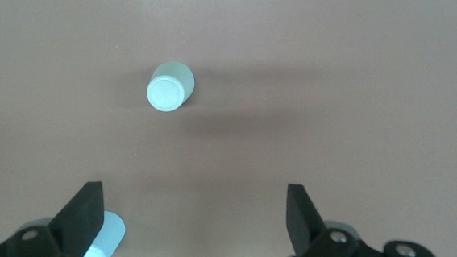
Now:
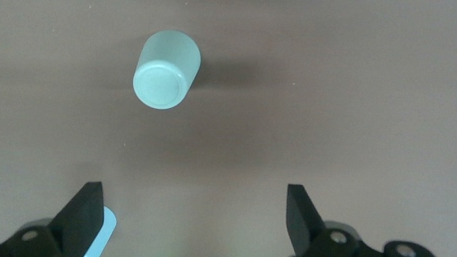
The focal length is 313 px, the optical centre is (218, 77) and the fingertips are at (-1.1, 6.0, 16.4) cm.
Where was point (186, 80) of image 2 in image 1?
[184, 92]
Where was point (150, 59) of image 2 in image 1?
[159, 75]
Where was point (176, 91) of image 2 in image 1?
[177, 97]
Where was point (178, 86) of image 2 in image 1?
[178, 93]
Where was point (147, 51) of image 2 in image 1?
[156, 72]
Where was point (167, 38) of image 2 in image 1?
[171, 64]
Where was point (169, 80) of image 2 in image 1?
[172, 88]
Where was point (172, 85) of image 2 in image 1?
[174, 92]
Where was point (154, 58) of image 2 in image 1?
[162, 74]
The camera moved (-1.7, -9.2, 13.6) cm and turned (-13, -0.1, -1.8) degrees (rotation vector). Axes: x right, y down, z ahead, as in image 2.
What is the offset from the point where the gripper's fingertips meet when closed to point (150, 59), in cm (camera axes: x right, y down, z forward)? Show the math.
In image 1: (159, 75)
Lens distortion: small
Without the rotation = (159, 75) rotated by (13, 0.1, 1.8) degrees = (159, 1)
Disparity in y = 1 - 59 = -58 px
Pixels from centre = 1 - 77 = -76 px
Depth = (focal length * move down - pixels from centre * move ahead) / disparity = (313 * (-9.2) - (-76) * 13.6) / (-58) = (-2879.6 - (-1033.6)) / (-58) = -1846 / (-58) = 31.8 cm
Right of the camera = (x - centre x) * depth / focal length = (150 - 218) * 31.8 / 313 = -6.9 cm
Down from the camera = (y - centre y) * depth / focal length = (59 - 77) * 31.8 / 313 = -1.8 cm
Offset = (right, down, depth) - fingertips = (-6.9, -1.8, 31.8) - (-1.1, 6.0, 16.4) = (-5.8, -7.8, 15.4) cm
Between the fingers? no
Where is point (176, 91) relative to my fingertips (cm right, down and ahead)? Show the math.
In image 1: (177, 97)
Lens distortion: small
Without the rotation = (177, 97) rotated by (13, 0.1, 1.8) degrees = (178, 24)
Disparity in y = 24 - 91 = -67 px
Pixels from centre = 24 - 77 = -53 px
Depth = (focal length * move down - pixels from centre * move ahead) / disparity = (313 * (-9.2) - (-53) * 13.6) / (-67) = (-2879.6 - (-720.8)) / (-67) = -2158.8 / (-67) = 32.2 cm
Right of the camera = (x - centre x) * depth / focal length = (176 - 218) * 32.2 / 313 = -4.3 cm
Down from the camera = (y - centre y) * depth / focal length = (91 - 77) * 32.2 / 313 = 1.4 cm
Offset = (right, down, depth) - fingertips = (-4.3, 1.4, 32.2) - (-1.1, 6.0, 16.4) = (-3.2, -4.6, 15.8) cm
Between the fingers? no
